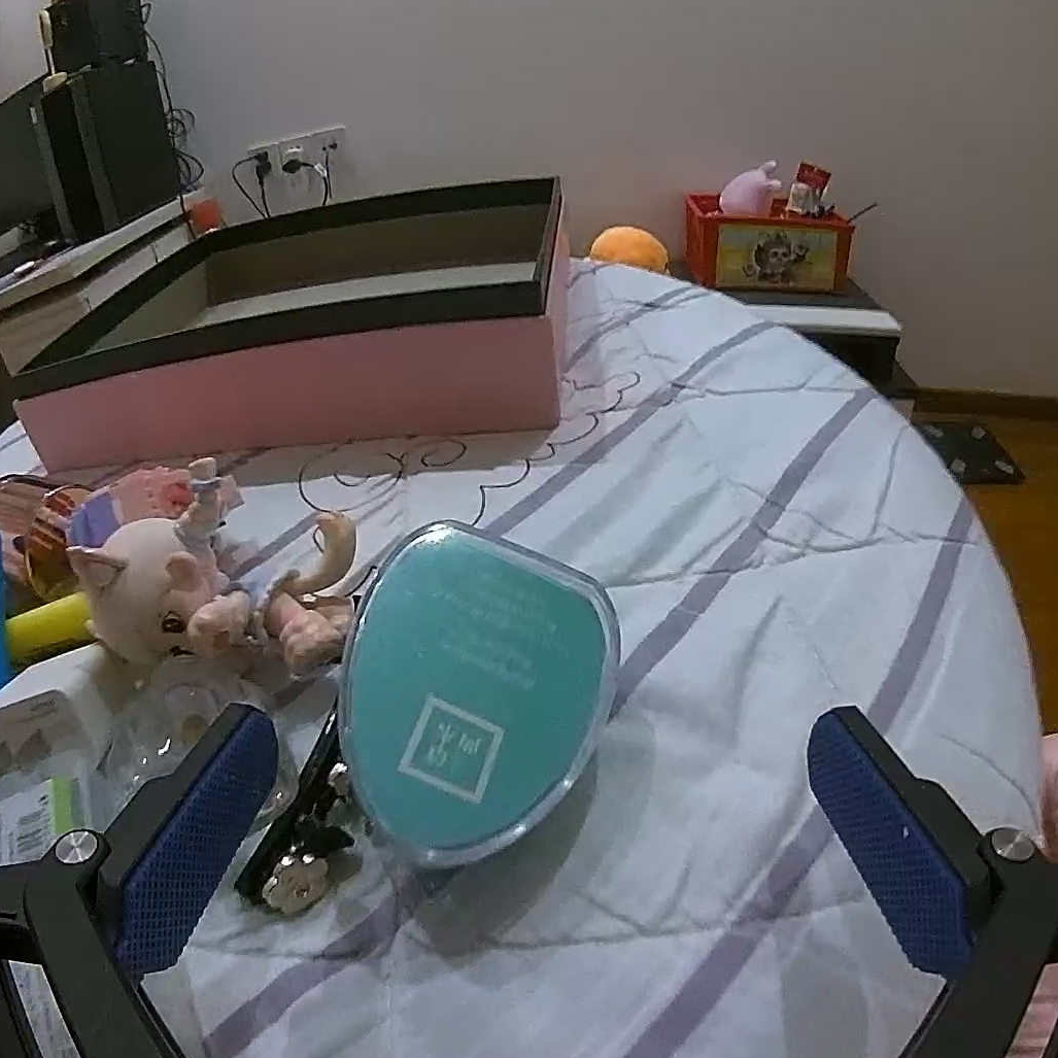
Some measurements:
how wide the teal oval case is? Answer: 4.9cm
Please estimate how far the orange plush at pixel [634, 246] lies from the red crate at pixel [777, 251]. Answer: 29.7cm
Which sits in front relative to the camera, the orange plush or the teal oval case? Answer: The teal oval case
